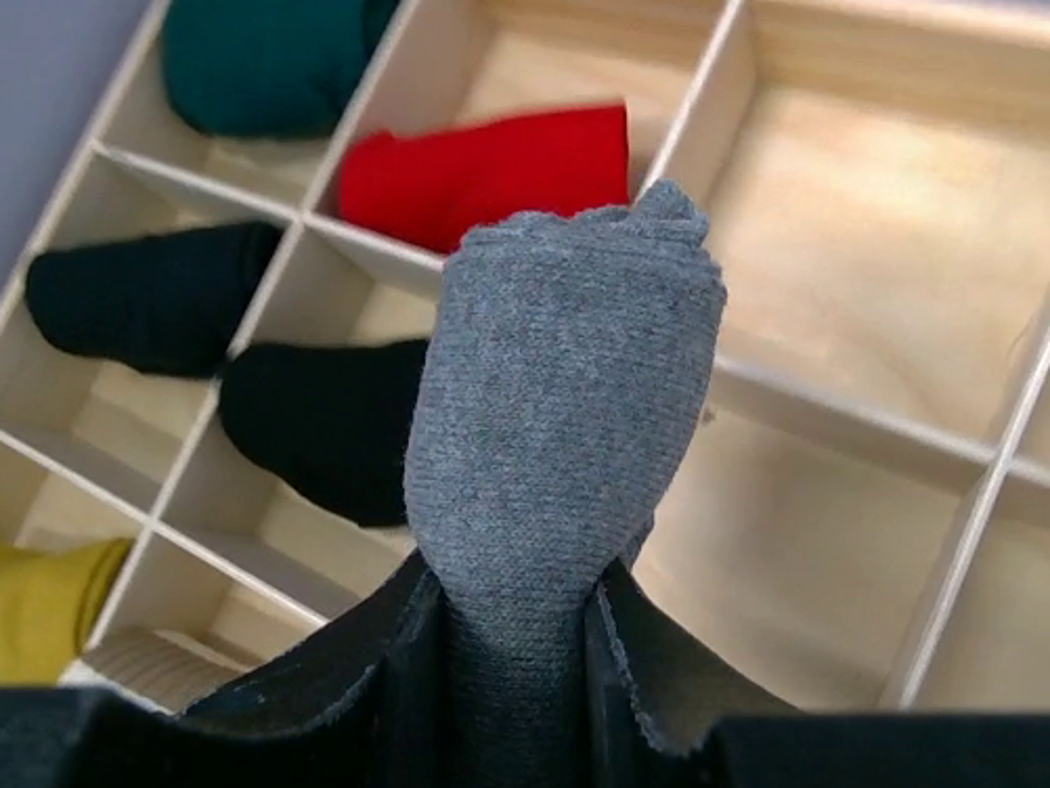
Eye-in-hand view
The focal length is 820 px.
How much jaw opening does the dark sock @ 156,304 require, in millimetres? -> 49 mm.
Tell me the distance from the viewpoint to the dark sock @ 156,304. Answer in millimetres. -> 281 mm.
